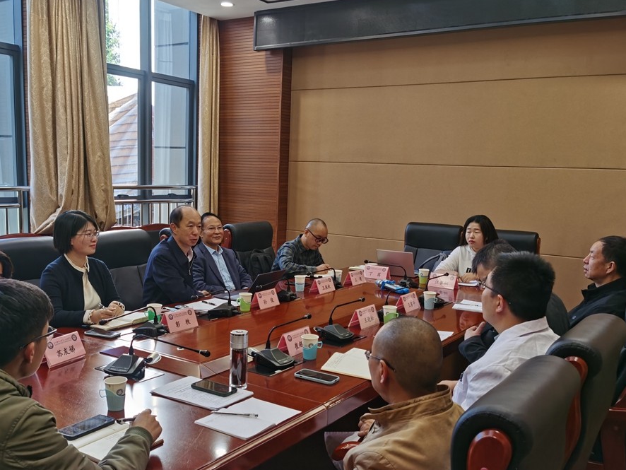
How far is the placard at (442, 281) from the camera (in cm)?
479.8
